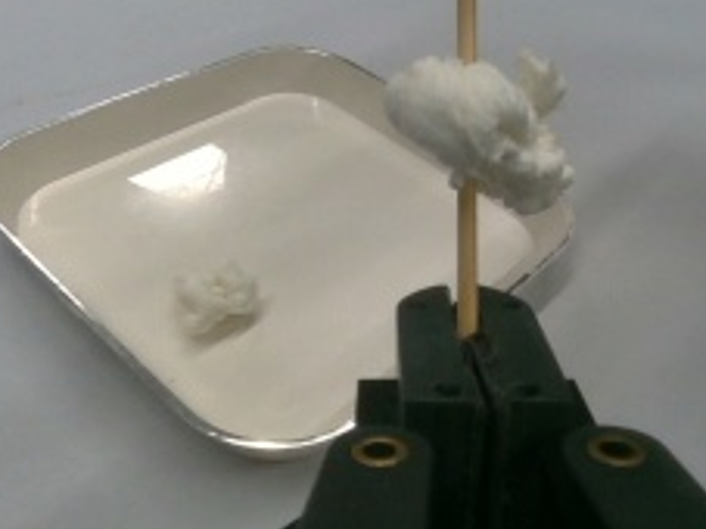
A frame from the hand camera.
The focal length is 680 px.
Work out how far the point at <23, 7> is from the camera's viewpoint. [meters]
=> ~0.323 metres
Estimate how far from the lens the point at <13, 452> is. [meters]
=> ~0.166 metres
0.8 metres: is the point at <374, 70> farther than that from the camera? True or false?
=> false
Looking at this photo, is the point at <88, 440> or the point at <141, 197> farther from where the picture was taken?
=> the point at <141, 197>
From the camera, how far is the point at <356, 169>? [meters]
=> ~0.259 metres
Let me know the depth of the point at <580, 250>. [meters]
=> ~0.242 metres
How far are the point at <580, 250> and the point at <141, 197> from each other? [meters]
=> ~0.155 metres
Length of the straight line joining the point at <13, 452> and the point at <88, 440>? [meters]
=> ~0.017 metres
